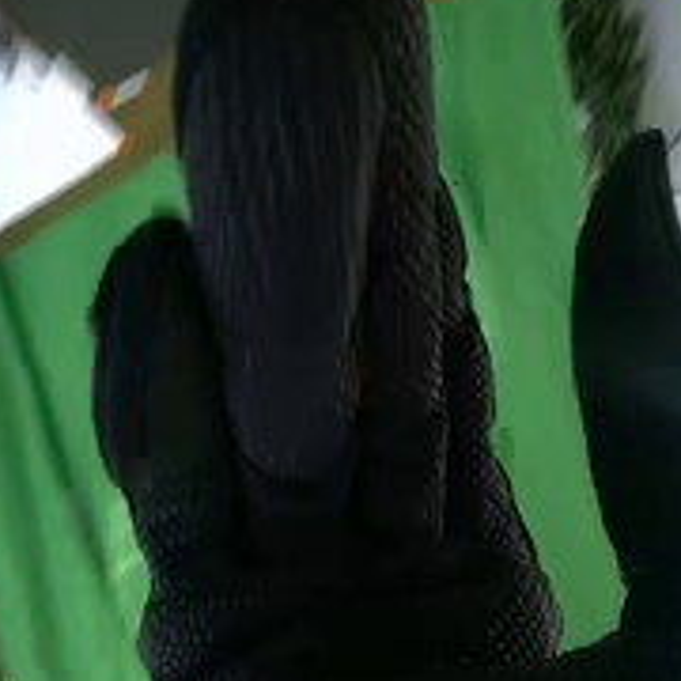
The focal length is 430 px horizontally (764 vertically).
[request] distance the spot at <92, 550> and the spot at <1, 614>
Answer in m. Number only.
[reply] 0.25
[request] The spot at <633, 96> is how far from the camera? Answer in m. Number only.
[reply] 2.69
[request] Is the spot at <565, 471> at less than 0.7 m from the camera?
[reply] no
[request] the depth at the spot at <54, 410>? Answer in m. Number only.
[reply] 1.24
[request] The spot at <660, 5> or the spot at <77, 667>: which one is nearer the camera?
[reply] spot at <77, 667>
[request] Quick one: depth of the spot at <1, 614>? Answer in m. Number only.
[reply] 1.20
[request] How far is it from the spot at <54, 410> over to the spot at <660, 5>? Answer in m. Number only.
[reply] 3.26
